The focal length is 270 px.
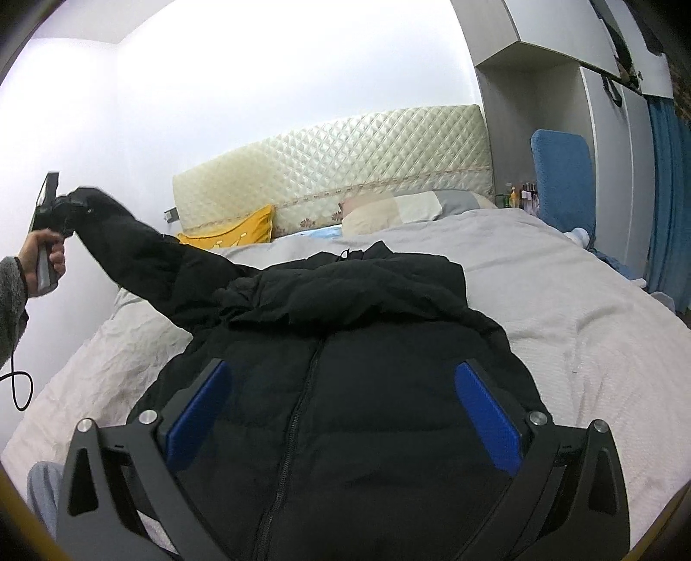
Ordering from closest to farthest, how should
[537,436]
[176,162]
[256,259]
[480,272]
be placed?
[537,436], [480,272], [256,259], [176,162]

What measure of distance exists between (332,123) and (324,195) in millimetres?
369

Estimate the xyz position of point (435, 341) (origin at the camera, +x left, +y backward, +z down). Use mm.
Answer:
(-121, -329, 74)

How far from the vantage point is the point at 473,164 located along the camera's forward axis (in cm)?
109.8

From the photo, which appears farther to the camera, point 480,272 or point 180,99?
point 180,99

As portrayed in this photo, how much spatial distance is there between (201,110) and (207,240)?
31.49 inches

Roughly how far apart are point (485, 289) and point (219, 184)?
4.397 feet

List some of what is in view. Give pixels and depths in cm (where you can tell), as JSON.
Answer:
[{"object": "yellow cushion", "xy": [233, 233], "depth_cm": 117.8}, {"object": "quilted headboard", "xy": [346, 160], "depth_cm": 116.6}, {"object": "black puffer jacket", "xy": [367, 389], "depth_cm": 27.7}, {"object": "bed", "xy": [605, 328]}, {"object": "pale pillow", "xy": [397, 209], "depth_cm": 98.9}]

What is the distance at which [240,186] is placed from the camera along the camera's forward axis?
1245 mm

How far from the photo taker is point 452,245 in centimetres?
68.2

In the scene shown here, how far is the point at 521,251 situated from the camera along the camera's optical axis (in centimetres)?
56.7

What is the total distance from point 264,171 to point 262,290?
99.4 centimetres

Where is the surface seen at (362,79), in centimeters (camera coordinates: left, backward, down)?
(-9.8, -103.4, -103.2)

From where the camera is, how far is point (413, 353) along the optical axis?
12.42 inches

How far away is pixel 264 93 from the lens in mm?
1089

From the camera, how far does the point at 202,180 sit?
1.241 metres

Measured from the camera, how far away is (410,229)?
85.2 centimetres

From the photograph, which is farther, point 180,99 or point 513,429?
point 180,99
